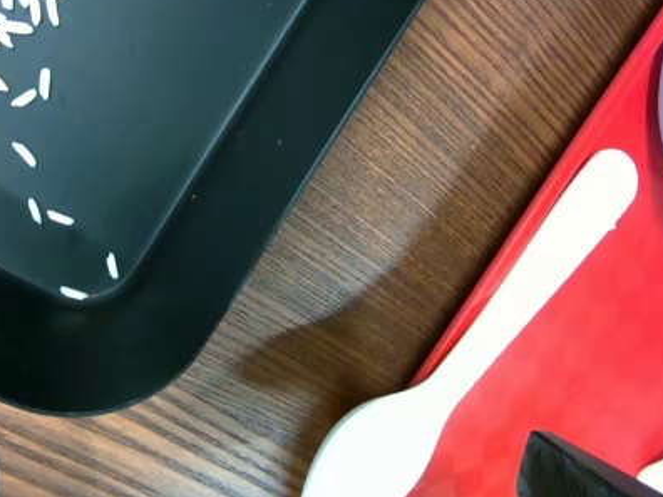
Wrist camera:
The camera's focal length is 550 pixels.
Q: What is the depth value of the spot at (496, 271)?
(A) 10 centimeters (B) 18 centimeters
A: B
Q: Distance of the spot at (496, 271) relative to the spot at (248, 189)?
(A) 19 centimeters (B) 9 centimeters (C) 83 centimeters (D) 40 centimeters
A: B
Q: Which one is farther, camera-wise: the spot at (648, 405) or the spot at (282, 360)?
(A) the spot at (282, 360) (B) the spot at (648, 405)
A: B
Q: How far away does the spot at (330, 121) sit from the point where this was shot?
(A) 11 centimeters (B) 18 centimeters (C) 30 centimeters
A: A
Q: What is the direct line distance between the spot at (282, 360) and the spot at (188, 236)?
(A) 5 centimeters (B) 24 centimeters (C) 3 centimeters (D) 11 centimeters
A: A
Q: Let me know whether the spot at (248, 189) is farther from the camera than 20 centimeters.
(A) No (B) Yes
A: A
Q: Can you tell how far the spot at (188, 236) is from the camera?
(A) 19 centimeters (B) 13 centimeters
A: B
